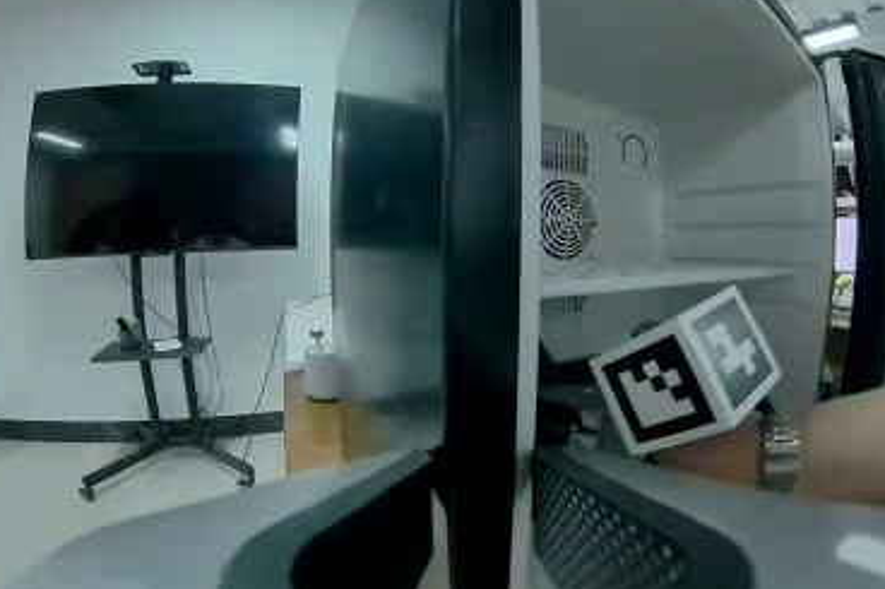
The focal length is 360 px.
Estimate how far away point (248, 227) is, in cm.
135.7
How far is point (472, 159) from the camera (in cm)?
10.0
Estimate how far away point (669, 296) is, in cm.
43.7
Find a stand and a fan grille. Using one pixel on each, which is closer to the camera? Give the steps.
Stand: pixel (181, 349), depth ~ 122.5 cm
Fan grille: pixel (566, 203), depth ~ 35.9 cm
Comparison: 35.9 < 122.5
Answer: fan grille
